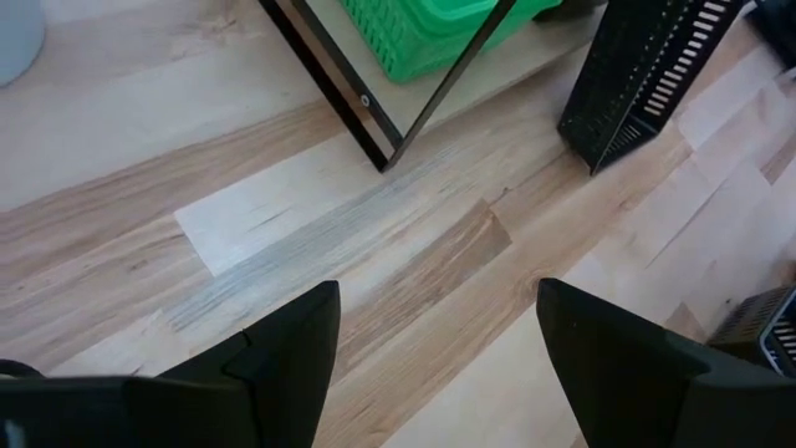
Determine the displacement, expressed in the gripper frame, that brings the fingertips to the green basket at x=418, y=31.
Left: 2 millimeters, up: 79 millimeters and forward: 121 millimeters.

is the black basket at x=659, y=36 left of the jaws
No.

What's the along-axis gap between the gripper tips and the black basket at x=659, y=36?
193 millimeters.

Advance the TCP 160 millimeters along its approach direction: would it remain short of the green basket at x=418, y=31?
No.

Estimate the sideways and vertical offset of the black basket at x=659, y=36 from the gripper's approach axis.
Right: 158 millimeters and up: 84 millimeters.

